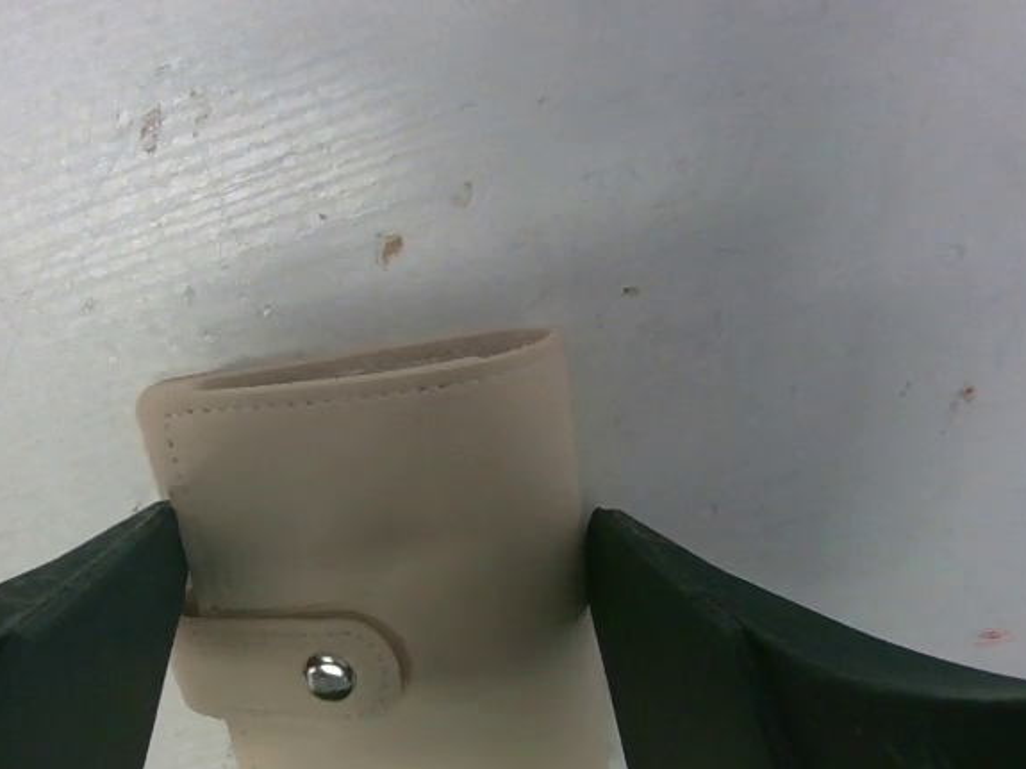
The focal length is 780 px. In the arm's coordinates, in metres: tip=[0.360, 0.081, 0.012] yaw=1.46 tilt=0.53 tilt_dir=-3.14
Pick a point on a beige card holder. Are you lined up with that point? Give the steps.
Beige card holder: pixel (388, 661)
Going straight down, the gripper lands at: (385, 521)
Offset right in the image ≈ 0.002 m
Offset up in the image ≈ -0.015 m
Image right, in the arm's axes = (cos(yaw), sin(yaw)) = (cos(1.46), sin(1.46)) = (0.111, 0.994)
Image up, in the arm's axes = (-sin(yaw), cos(yaw)) = (-0.994, 0.111)
Move = offset right · image right + offset up · image up = 0.002 · (0.111, 0.994) + (-0.015) · (-0.994, 0.111) = (0.015, 0.000) m
New position = tip + move = (0.360, 0.081) + (0.015, 0.000) = (0.375, 0.081) m
Distance to move = √(0.015² + 0.000²) = 0.015 m
Lined up (within 0.02 m)? 0.015 < 0.02, so yes
